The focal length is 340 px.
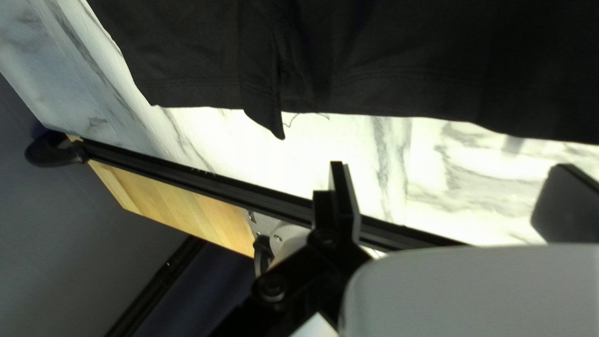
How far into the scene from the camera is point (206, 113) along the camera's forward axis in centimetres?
26.7

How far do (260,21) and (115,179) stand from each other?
39.5cm

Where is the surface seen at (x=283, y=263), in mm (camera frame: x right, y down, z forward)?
(-5, 26, 101)

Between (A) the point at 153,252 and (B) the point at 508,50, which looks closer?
(B) the point at 508,50

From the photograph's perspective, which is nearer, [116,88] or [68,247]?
[116,88]

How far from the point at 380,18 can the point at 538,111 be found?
79mm

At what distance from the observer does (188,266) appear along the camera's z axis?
73.6 centimetres

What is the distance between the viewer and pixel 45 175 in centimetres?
47.6

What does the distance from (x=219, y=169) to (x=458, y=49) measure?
227 millimetres

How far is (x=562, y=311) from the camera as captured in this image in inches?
2.48

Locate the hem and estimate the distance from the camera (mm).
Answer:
[374, 94], 180 mm

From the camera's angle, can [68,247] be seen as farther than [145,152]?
Yes

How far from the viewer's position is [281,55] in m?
0.189

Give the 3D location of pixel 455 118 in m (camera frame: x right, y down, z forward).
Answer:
(0.077, -0.029, 0.167)

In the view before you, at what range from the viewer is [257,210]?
308mm

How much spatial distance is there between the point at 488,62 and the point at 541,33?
0.066ft

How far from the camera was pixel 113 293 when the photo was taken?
2.025 feet

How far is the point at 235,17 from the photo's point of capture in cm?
19.0
